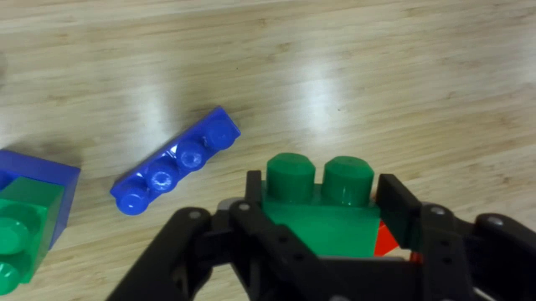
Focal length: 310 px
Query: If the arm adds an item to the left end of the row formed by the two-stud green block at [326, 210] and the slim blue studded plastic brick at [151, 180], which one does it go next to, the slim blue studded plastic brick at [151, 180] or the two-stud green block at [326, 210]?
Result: the slim blue studded plastic brick
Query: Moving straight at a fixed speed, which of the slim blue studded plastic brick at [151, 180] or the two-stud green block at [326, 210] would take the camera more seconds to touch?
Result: the slim blue studded plastic brick
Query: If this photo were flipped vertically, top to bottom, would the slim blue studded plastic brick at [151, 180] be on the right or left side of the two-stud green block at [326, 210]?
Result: left
